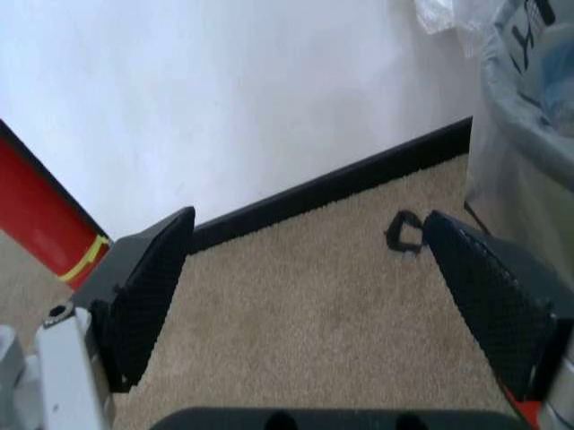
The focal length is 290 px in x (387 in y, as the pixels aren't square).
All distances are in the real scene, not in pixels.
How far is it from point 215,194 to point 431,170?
384 millimetres

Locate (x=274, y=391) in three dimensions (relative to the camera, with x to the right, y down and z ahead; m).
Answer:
(-0.014, 0.177, 0.396)

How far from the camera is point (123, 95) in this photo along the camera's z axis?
44.3 centimetres

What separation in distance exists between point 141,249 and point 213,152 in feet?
1.395

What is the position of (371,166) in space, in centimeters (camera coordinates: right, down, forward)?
(14.9, -6.8, 50.2)

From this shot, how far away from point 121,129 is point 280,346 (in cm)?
36.5

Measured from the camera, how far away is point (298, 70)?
42.1 cm

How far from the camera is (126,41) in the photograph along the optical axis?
0.401m

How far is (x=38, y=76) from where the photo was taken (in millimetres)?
428

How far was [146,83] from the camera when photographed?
0.433m

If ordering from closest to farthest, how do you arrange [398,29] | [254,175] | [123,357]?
[123,357]
[398,29]
[254,175]

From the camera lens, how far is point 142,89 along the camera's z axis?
1.436 ft

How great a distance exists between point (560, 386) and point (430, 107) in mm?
444

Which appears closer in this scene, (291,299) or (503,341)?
(503,341)

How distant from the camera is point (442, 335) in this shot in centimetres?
36.3

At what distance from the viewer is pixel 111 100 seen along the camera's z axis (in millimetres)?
448

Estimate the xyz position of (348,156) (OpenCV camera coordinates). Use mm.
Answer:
(108, -80, 498)

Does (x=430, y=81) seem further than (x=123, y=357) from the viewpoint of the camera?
Yes

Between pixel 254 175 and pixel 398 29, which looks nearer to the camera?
pixel 398 29

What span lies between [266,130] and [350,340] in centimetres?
27.2

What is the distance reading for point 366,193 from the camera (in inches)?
20.71

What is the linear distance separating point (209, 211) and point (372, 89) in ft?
1.111

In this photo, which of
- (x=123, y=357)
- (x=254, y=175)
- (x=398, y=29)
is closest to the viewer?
(x=123, y=357)
